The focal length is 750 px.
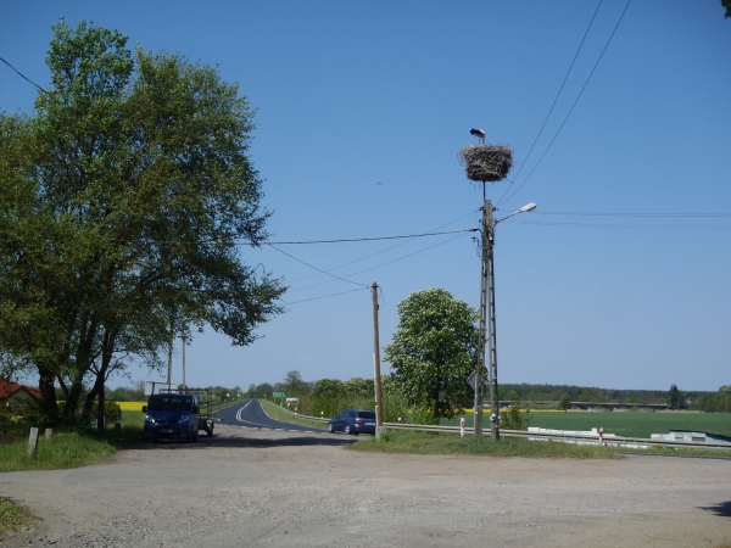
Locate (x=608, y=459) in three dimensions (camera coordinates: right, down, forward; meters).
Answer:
(7.75, 5.93, 24.05)

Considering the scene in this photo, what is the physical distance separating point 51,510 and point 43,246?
592 inches

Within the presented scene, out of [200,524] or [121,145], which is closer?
[200,524]

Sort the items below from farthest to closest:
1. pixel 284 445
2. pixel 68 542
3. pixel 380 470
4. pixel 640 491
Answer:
pixel 284 445 → pixel 380 470 → pixel 640 491 → pixel 68 542

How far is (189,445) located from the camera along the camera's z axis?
3052cm

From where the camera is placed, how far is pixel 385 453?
26875 mm

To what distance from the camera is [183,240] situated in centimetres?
2809

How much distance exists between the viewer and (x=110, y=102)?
27.8 m

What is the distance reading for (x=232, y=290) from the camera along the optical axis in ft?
102

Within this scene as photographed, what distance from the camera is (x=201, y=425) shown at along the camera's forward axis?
128 feet

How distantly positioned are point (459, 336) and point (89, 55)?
25.5 meters

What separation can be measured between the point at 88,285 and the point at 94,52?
926 cm

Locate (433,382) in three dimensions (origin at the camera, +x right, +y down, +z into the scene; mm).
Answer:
(3943, 6359, 43969)

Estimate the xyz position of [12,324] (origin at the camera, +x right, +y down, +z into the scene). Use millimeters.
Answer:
(-11374, 1630, 24312)

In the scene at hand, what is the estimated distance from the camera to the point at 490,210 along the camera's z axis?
2730 cm

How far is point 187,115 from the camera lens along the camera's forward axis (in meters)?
28.8

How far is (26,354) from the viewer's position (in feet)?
83.4

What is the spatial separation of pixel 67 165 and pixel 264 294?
912 cm

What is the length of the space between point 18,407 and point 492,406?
2176 centimetres

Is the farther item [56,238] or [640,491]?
[56,238]

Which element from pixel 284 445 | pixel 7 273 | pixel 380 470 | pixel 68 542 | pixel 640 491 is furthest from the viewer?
pixel 284 445

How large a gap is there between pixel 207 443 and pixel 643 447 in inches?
701
